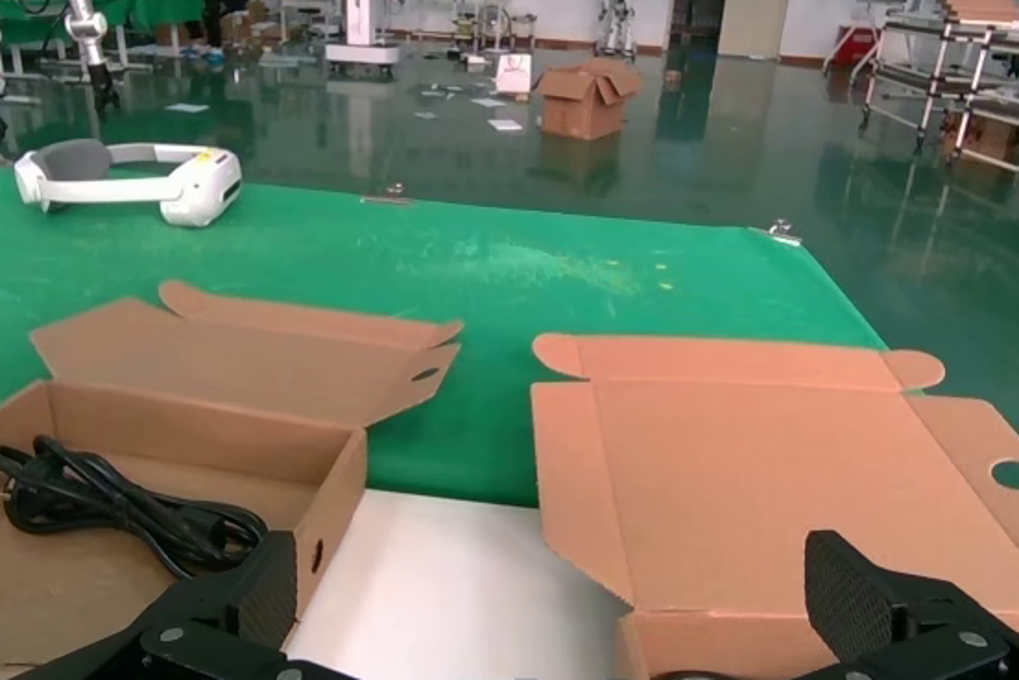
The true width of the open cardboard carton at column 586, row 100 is 52 cm.
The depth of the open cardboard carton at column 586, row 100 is 403 cm.
